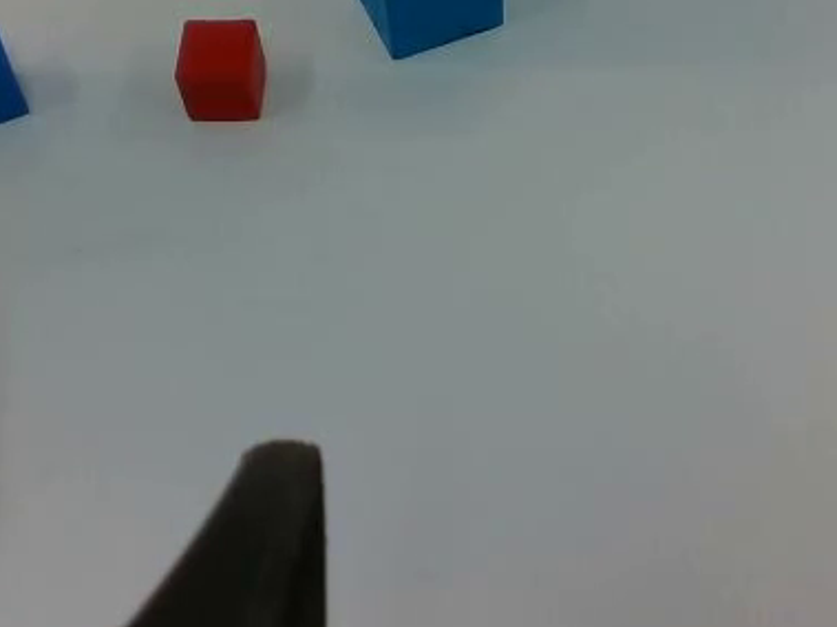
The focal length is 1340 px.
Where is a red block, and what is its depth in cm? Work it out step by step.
Location: (221, 54)
Edges: (220, 20), (220, 120)
Size in pixels = 120 − 20 = 100 px
Physical size ≈ 3.9 cm
Depth = focal length × physical size ÷ size in pixels = 1340 × 3.9 ÷ 100 = 52.3 cm
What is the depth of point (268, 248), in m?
0.488
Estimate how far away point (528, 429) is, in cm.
43.1
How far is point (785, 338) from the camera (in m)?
0.446
